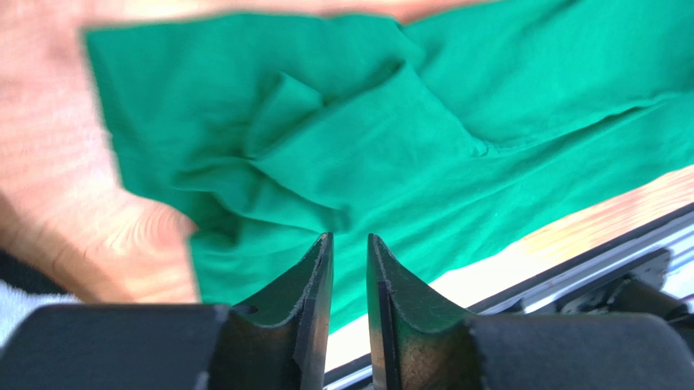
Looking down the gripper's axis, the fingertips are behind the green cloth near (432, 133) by 11.8 cm.
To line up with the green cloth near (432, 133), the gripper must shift right.
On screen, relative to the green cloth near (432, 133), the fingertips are lower.
